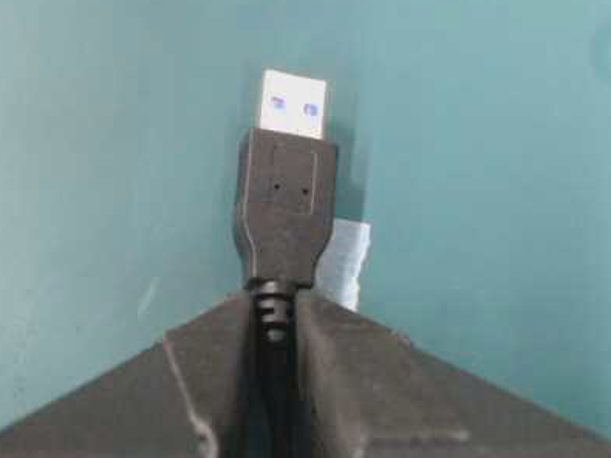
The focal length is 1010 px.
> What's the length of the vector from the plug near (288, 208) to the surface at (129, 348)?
It's about 3.3cm.
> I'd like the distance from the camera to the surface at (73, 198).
Looks like 16.1cm.
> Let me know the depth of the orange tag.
There isn't an orange tag in this view.
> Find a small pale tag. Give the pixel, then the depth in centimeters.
(341, 257), 16.1cm
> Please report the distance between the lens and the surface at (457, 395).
It's about 10.4cm away.
